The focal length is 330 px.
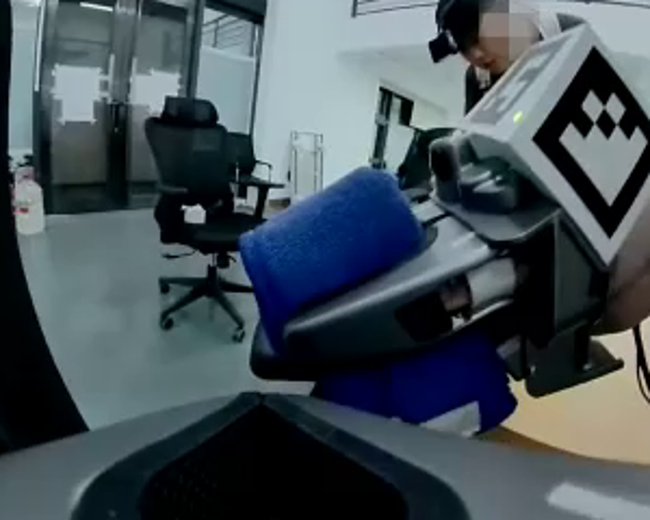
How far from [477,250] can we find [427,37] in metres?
4.34

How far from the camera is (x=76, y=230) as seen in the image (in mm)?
2329

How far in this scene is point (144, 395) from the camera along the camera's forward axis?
1.06 metres

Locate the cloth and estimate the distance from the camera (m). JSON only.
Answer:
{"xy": [330, 248], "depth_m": 0.158}

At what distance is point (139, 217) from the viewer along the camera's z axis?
2.97m

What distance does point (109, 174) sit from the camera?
2845 millimetres

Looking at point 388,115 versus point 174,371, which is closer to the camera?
point 174,371

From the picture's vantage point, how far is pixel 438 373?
15.5cm

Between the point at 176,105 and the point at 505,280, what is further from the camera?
the point at 176,105

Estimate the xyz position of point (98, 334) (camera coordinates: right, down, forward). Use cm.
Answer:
(-103.5, 36.8, 128.1)

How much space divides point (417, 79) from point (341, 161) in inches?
93.68

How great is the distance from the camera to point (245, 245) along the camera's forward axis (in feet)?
0.55

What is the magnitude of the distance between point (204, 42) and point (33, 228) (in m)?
2.75

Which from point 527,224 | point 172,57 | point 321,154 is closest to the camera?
point 527,224

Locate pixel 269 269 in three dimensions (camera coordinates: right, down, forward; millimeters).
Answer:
(-27, 5, 159)

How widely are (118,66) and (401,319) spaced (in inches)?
144.97

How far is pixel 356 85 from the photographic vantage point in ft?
15.53

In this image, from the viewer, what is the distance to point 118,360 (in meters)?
1.18
